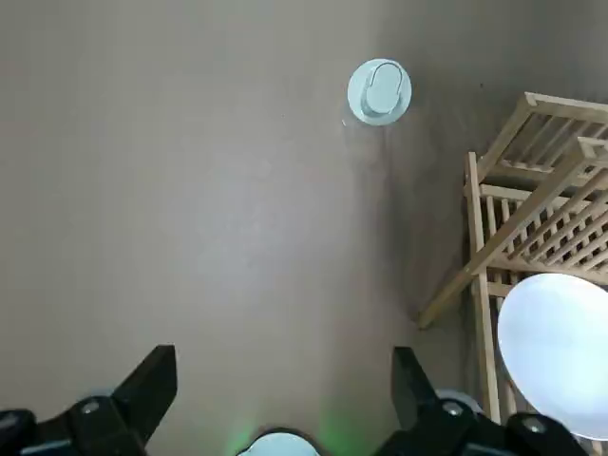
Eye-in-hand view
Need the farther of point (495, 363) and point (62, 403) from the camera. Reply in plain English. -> Between point (495, 363) and point (62, 403), the more distant from the lens is point (62, 403).
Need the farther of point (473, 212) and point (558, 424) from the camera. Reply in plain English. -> Between point (473, 212) and point (558, 424), the more distant from the lens is point (473, 212).
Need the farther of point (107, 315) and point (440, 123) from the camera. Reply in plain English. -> Between point (107, 315) and point (440, 123), the more distant from the lens is point (107, 315).
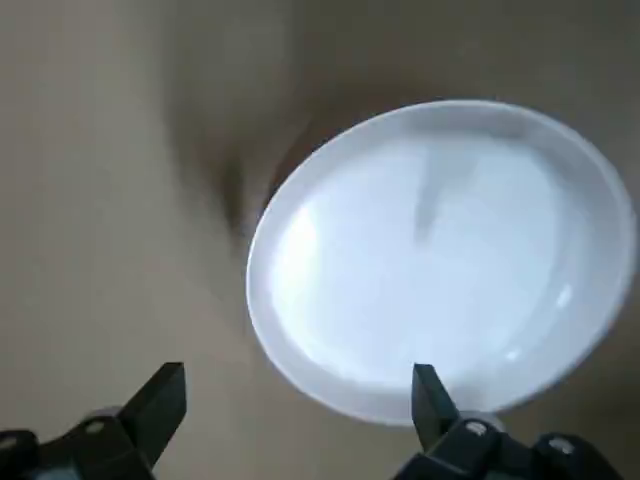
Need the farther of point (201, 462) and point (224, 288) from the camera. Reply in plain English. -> Between point (201, 462) and point (224, 288), the more distant from the lens is point (201, 462).
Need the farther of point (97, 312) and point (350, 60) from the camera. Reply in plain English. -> Between point (97, 312) and point (350, 60), the more distant from the lens is point (97, 312).
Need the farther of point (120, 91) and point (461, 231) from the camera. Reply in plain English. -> Between point (120, 91) and point (461, 231), the more distant from the lens is point (461, 231).
